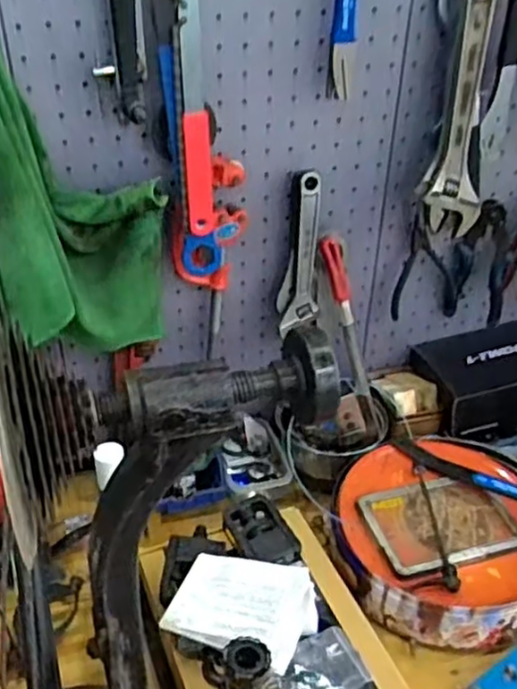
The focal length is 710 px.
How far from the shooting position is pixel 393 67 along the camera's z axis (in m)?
0.868

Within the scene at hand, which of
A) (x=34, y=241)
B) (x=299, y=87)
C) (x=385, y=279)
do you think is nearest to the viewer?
(x=34, y=241)

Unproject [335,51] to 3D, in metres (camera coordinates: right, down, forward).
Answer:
(0.085, -0.325, 0.812)

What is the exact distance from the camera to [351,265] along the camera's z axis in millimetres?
1010

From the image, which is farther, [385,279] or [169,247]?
[385,279]

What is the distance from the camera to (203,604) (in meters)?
0.757

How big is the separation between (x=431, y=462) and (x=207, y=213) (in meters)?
0.457

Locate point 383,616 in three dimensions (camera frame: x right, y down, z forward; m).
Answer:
(0.152, 0.331, 0.850)

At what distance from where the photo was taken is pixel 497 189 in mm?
991

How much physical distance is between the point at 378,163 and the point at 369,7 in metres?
0.185

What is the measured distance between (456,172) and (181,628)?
0.623 meters

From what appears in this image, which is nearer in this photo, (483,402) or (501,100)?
(501,100)

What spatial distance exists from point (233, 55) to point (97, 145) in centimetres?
18.3

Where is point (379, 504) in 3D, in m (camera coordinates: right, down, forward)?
(0.156, 0.207, 0.908)

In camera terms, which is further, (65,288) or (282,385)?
(65,288)

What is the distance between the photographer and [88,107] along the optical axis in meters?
0.795

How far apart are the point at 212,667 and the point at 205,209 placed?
0.513 meters

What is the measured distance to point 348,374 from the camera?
3.313ft

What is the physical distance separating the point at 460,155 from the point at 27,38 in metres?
0.506

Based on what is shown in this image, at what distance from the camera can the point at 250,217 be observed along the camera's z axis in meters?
0.928

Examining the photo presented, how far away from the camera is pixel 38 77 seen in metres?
0.765

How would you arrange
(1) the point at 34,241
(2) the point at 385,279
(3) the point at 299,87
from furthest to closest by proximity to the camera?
1. (2) the point at 385,279
2. (3) the point at 299,87
3. (1) the point at 34,241

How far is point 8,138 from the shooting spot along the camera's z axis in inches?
28.47
